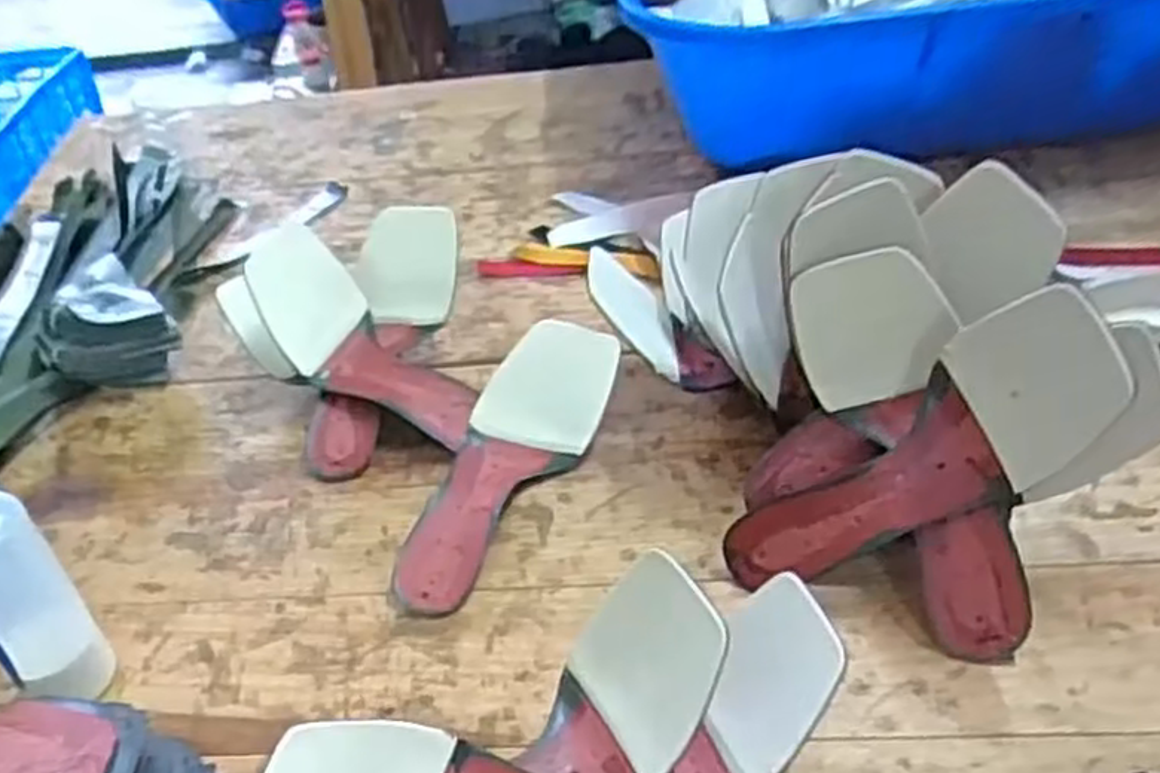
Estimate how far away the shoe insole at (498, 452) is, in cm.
70.3
